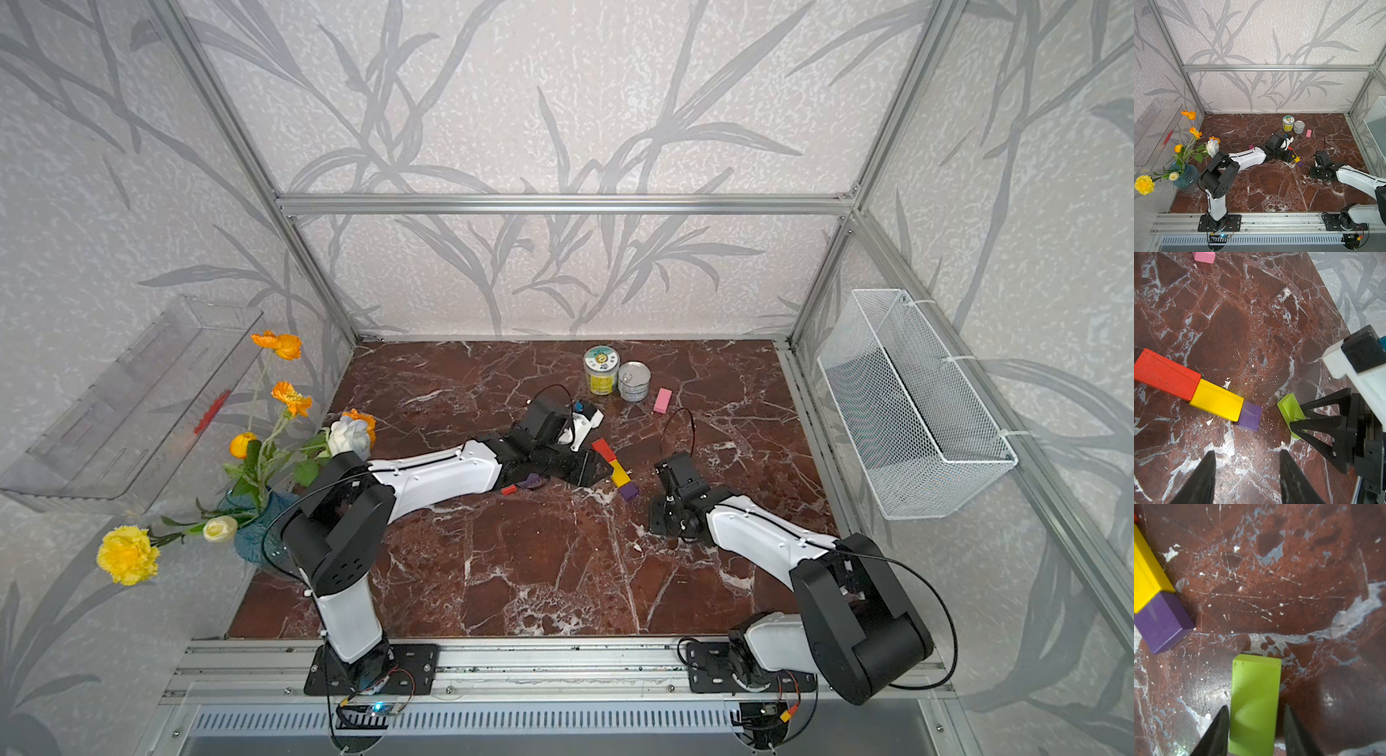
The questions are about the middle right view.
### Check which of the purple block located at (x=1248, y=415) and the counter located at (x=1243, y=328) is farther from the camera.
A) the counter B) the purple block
A)

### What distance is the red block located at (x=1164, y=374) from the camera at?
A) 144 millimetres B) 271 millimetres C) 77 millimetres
A)

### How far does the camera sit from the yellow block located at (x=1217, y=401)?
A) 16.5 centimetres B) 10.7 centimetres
A)

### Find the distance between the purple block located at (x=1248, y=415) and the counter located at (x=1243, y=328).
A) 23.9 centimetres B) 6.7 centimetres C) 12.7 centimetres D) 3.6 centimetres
C)

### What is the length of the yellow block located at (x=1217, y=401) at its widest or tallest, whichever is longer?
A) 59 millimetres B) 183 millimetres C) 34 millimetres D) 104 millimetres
A)

